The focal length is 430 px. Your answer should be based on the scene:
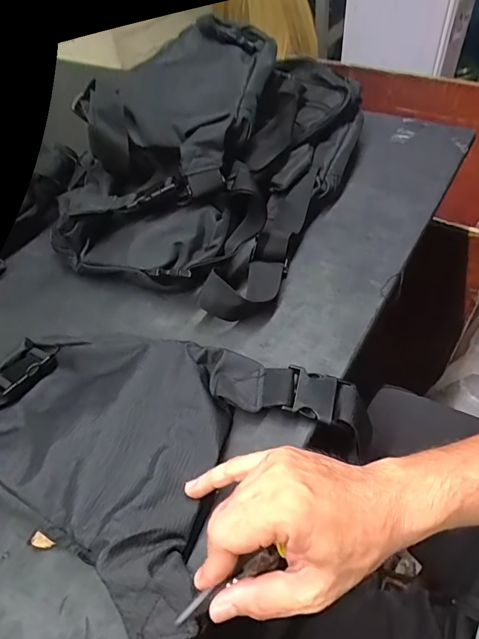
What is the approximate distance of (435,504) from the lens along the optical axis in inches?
11.11

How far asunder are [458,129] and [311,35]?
869 millimetres

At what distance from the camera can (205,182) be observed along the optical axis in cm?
48.8

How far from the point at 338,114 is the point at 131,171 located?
290mm

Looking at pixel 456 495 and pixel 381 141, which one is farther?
pixel 381 141

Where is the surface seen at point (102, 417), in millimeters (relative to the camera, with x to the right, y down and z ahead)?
(-118, 84, 367)

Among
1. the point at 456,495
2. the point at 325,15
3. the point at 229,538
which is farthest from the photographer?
the point at 325,15

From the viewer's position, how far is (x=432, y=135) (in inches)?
25.38

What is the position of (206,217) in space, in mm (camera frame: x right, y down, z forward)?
(-38, -118, 497)

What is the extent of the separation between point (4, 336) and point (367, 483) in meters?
0.400

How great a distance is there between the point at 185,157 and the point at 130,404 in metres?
0.285

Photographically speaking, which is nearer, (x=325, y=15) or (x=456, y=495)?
(x=456, y=495)

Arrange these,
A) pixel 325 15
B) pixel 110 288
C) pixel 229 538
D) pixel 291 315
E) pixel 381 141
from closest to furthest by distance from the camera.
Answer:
1. pixel 229 538
2. pixel 291 315
3. pixel 110 288
4. pixel 381 141
5. pixel 325 15

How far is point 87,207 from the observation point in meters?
0.508

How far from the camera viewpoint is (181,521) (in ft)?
1.051

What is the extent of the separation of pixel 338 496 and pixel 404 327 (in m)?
0.767

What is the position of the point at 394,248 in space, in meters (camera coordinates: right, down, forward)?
(0.185, -0.084, 0.509)

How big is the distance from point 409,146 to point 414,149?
0.036 feet

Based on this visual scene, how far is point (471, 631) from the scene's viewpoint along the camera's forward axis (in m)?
0.362

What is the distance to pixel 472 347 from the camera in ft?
3.335

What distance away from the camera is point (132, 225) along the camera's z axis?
0.512 meters

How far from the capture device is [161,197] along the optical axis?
1.634 feet

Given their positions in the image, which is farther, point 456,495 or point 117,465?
point 117,465
